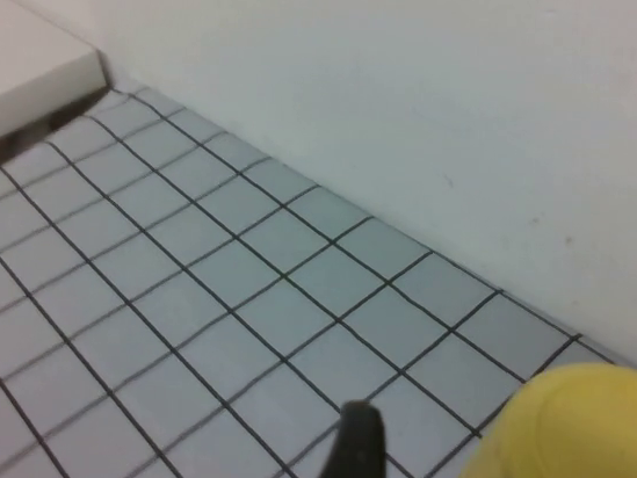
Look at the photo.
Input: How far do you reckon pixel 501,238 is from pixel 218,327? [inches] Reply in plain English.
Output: From pixel 501,238 to pixel 218,327 it is 6.5 in.
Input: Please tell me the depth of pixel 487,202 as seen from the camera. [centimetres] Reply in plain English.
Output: Pixel 487,202 lies at roughly 37.9 cm from the camera.
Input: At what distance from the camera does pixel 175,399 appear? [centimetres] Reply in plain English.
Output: The distance between the lens and pixel 175,399 is 36.3 cm.
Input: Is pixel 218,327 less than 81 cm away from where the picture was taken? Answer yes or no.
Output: Yes
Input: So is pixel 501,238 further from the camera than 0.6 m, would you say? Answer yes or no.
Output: No
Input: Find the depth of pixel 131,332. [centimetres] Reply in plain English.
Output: The estimated depth of pixel 131,332 from the camera is 39.8 cm.
